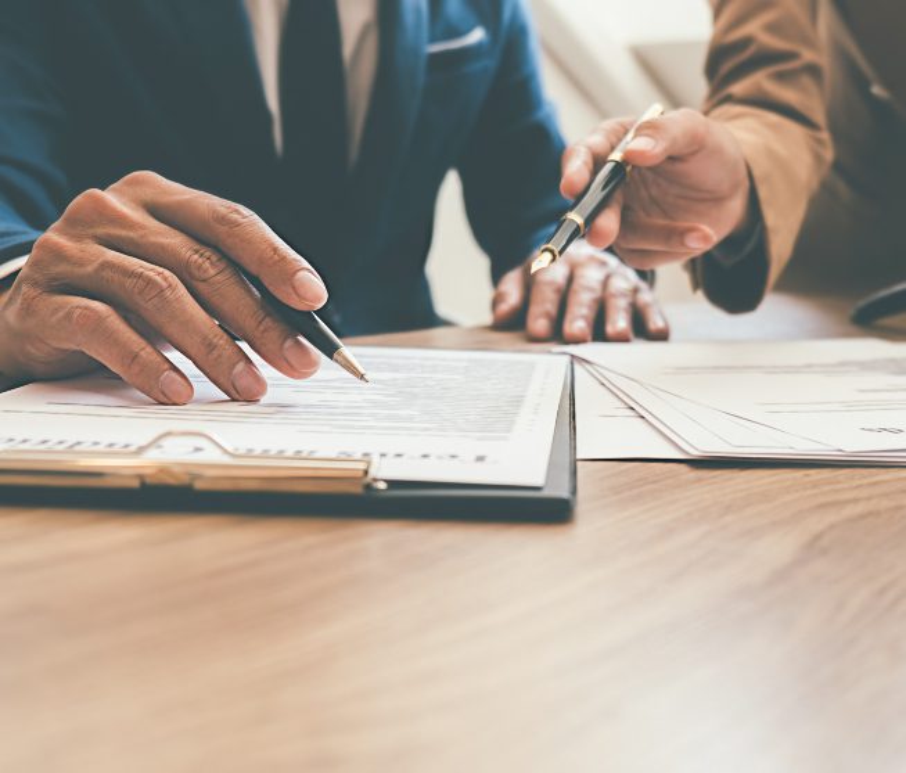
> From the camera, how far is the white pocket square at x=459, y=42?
125.2 cm
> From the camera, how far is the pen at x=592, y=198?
83.7 cm
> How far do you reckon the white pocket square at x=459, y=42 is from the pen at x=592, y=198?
46.8 cm
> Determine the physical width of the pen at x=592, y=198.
1.5 cm
